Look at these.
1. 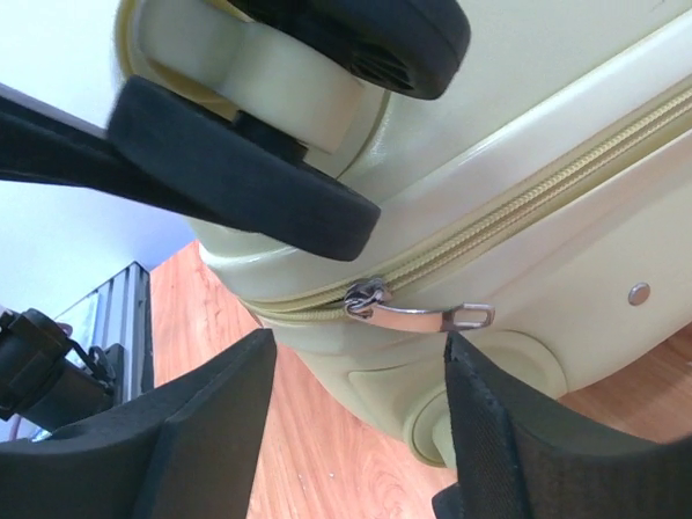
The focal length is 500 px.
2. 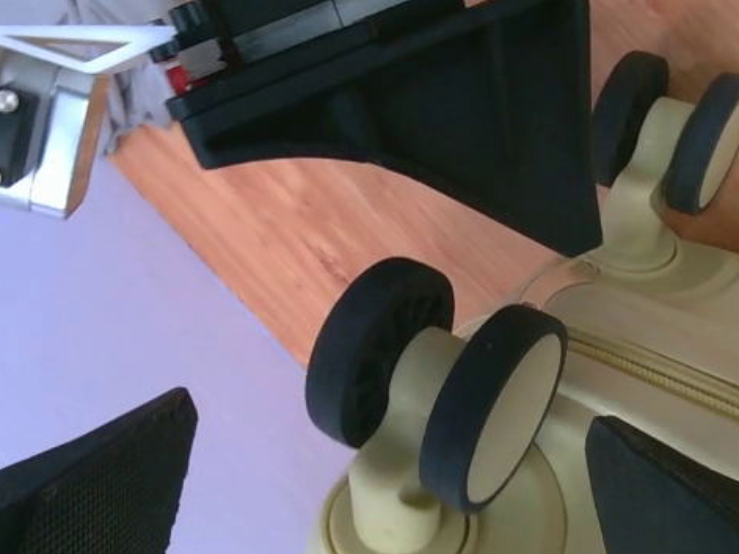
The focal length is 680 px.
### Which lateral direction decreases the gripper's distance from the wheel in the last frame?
right

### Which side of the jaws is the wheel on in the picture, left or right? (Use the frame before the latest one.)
left

